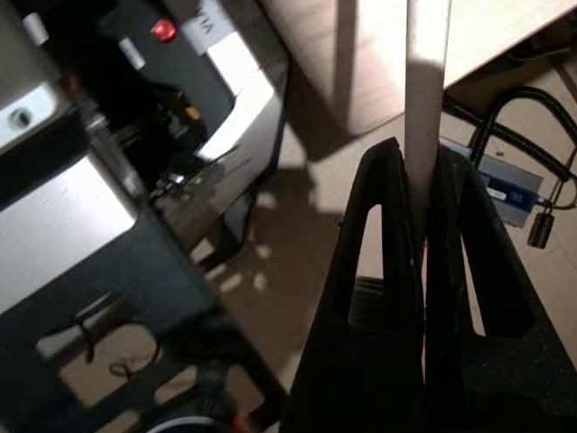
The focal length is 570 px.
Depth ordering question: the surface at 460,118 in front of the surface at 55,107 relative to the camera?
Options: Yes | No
No

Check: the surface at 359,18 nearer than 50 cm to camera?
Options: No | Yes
Yes

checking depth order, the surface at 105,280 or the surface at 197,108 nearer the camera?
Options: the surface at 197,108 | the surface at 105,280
the surface at 105,280

